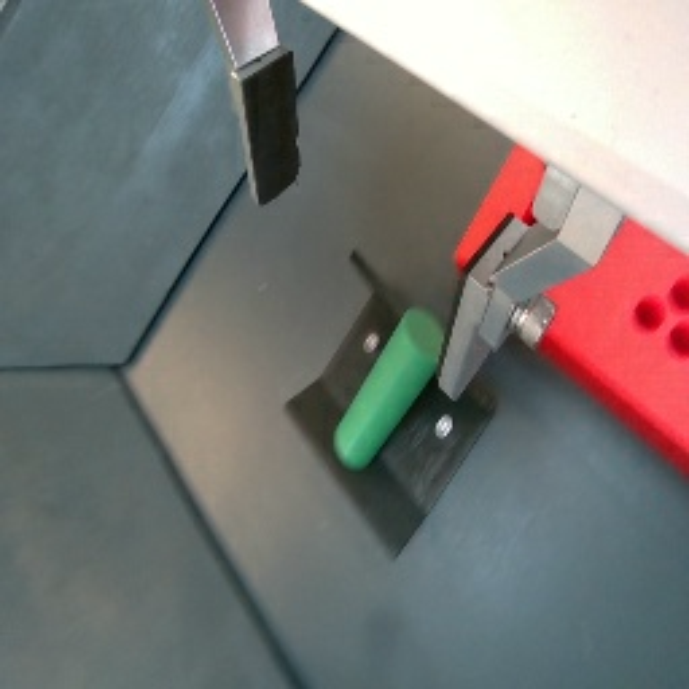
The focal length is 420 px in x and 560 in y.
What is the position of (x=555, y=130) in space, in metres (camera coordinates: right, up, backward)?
(0.038, 0.028, -0.072)

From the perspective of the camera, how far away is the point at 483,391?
313mm

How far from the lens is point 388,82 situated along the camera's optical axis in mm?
381

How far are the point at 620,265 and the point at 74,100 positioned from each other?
440 mm

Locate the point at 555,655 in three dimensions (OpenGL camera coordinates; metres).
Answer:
(0.147, -0.157, -0.280)

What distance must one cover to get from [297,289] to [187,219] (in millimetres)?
127

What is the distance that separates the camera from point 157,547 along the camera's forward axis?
356 mm

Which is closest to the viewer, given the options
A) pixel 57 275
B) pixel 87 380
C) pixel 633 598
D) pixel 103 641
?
pixel 633 598

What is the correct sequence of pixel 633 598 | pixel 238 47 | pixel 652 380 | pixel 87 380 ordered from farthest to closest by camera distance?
pixel 87 380, pixel 633 598, pixel 652 380, pixel 238 47

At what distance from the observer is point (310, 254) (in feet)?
1.258

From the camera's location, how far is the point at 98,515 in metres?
0.358

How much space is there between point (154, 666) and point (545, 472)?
0.307 meters

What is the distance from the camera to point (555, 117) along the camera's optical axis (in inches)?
2.81

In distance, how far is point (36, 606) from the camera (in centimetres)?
31.5

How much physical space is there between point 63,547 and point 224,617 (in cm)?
13.9

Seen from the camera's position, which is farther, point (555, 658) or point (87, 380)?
point (87, 380)

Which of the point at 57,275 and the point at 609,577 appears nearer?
the point at 609,577

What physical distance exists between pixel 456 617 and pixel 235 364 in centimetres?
24.4

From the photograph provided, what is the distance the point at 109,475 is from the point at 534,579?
0.357 m

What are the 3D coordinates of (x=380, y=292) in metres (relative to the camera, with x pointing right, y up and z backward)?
(0.031, 0.027, -0.293)

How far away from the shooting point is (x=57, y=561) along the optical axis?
334 mm

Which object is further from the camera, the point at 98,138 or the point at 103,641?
the point at 98,138

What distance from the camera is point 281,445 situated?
0.368 m
